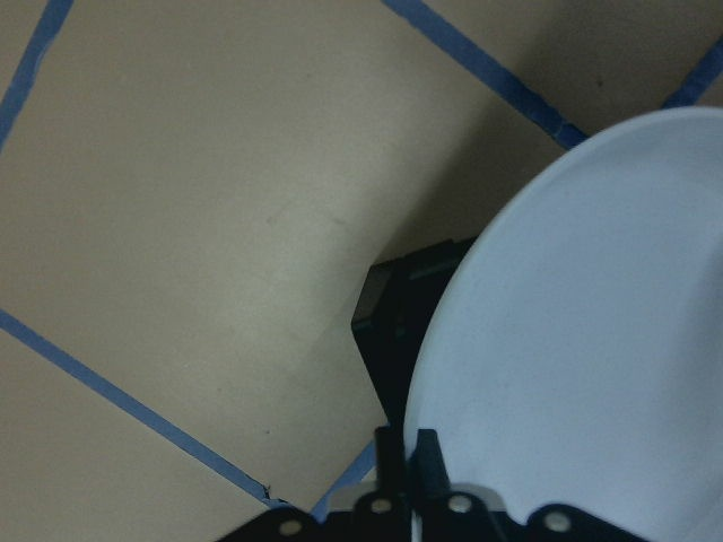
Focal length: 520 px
depth of the point at (51, 338): 10.5 inches.
nearer the camera, the point at (635, 260) or the point at (201, 120): The point at (635, 260).
farther item, the point at (510, 119) vs the point at (339, 378): The point at (339, 378).
depth reading for the point at (264, 134): 9.1 inches.
the point at (555, 110) z-depth: 8.5 inches.
range the point at (339, 378) to the point at (264, 134): 4.7 inches.
